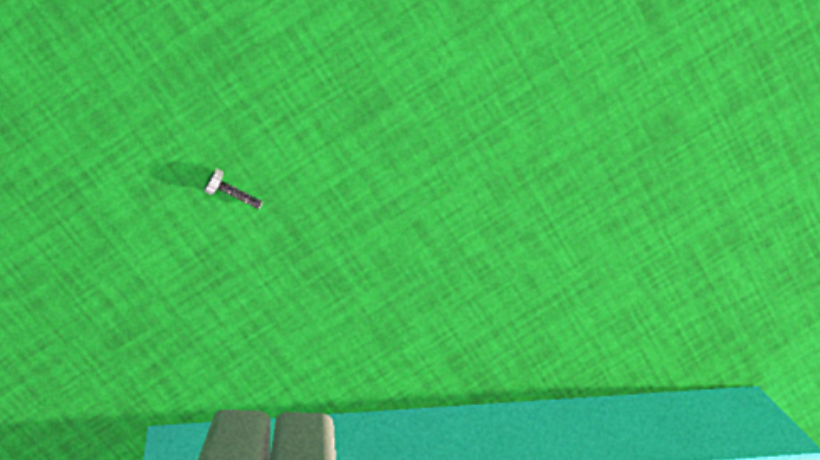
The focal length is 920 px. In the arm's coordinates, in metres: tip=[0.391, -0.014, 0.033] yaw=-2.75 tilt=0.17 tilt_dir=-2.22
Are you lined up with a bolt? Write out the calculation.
Bolt: at (231, 190)
Going straight down, the gripper lands at: (254, 207)
Gap right in the picture ≈ -0.007 m
Gap up in the picture ≈ 0.005 m
Picture right, in the arm's axes = (cos(yaw), sin(yaw)) = (cos(-2.75), sin(-2.75)) = (-0.924, -0.382)
Picture up, in the arm's axes = (-sin(yaw), cos(yaw)) = (0.382, -0.924)
Move = gap right · picture right + gap up · picture up = -0.007 · (-0.924, -0.382) + 0.005 · (0.382, -0.924) = (0.008, -0.002) m
Goal = tip + move = (0.391, -0.014) + (0.008, -0.002) = (0.399, -0.016) m
Distance to move = √(0.008² + (-0.002)²) = 0.008 m
Lined up (within 0.02 m)? 0.008 < 0.02, so yes
